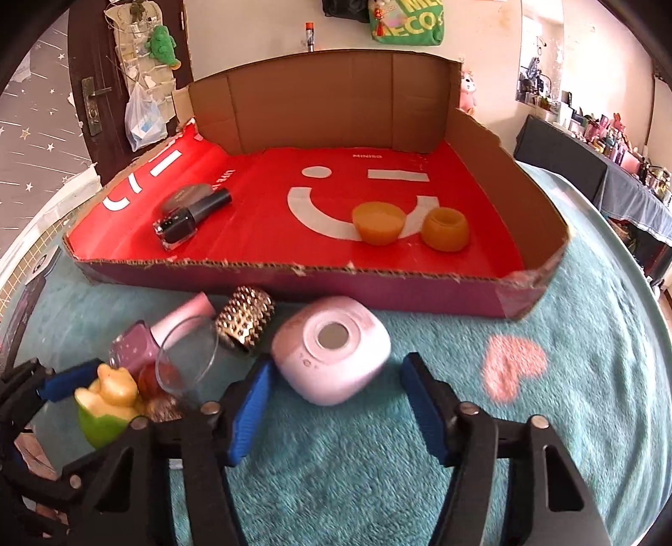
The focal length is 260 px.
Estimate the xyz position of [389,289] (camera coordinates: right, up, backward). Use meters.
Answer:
(0.024, -0.007, -0.114)

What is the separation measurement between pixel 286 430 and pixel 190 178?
301mm

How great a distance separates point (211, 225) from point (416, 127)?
261 millimetres

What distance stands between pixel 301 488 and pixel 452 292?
109 mm

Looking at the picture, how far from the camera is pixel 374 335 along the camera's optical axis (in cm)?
10.9

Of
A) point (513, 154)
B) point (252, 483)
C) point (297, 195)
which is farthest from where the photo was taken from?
point (513, 154)

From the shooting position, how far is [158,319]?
14.4 cm

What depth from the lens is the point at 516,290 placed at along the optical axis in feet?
0.32

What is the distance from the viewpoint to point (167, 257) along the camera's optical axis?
0.602ft

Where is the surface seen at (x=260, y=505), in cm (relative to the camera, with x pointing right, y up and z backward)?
(-3.2, -9.7, -7.3)

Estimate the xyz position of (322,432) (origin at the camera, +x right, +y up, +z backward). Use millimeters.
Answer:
(-6, -69, -98)

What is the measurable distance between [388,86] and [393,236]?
8.54 inches

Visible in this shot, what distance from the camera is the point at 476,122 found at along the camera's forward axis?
177mm

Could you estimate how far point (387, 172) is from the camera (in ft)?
0.87

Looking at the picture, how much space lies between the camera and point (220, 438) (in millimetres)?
61

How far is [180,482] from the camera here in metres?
0.07

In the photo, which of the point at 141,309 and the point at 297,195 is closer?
the point at 141,309

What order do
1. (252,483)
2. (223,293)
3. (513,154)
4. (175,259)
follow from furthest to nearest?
1. (513,154)
2. (175,259)
3. (223,293)
4. (252,483)

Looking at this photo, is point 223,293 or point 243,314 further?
point 223,293

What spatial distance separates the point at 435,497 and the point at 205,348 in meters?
0.14

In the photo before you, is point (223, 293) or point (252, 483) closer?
point (252, 483)

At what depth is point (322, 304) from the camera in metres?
0.12

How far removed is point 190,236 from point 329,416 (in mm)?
182
